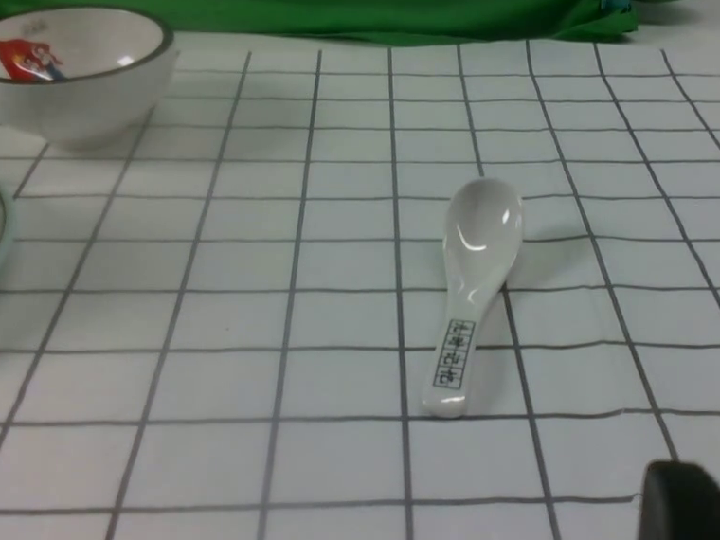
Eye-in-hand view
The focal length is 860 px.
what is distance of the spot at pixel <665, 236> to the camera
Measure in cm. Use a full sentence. The camera is separated from the spot at pixel <665, 236> by 41.1 centimetres.
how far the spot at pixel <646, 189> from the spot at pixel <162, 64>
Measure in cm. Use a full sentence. distance from the spot at pixel <646, 189> to the spot at pixel <162, 64> is roughly 26.5 centimetres
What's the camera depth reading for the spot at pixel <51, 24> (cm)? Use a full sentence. The distance between the lens and the spot at pixel <51, 24> is 52.6 centimetres.
